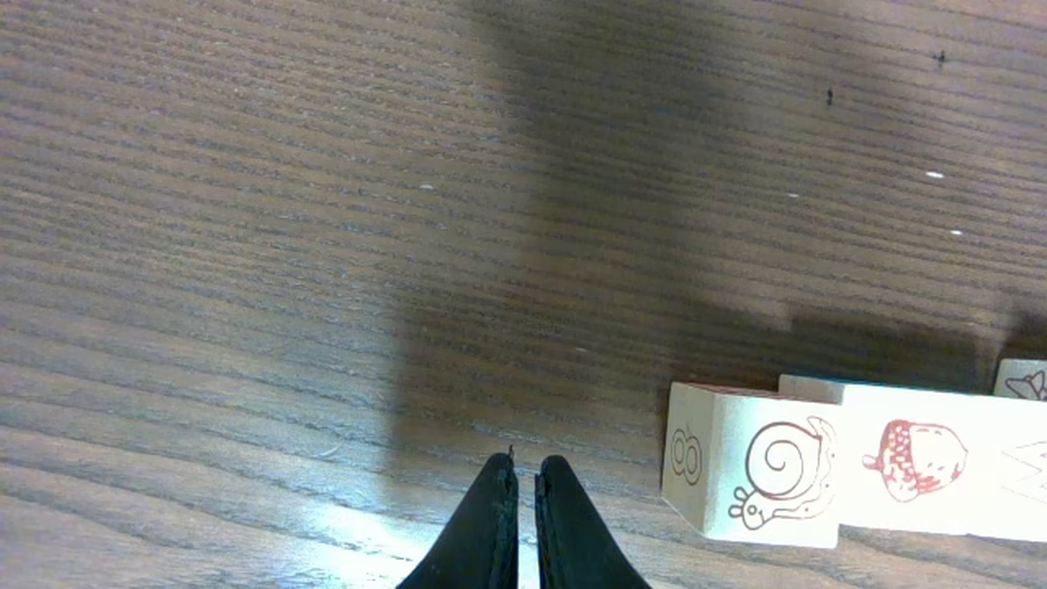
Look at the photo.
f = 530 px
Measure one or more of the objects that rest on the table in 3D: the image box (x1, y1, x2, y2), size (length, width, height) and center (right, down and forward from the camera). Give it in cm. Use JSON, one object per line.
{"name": "white wooden block", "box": [663, 383, 841, 548], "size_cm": [3.1, 3.0, 3.1], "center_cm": [5.1, 3.8, 12.6]}

